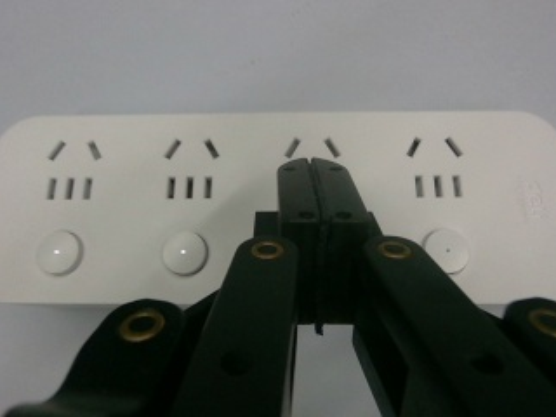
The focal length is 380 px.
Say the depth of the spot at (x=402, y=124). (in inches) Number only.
5.3
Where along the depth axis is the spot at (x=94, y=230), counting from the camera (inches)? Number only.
5.1
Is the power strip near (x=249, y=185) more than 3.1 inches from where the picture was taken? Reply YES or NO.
YES
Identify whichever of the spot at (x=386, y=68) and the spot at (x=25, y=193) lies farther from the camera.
spot at (x=386, y=68)
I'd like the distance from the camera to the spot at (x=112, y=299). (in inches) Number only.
4.8
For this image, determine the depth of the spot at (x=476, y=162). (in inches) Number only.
5.1
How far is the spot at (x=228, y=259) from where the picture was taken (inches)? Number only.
4.9
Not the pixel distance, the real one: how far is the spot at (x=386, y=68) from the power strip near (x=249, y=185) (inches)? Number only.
3.8
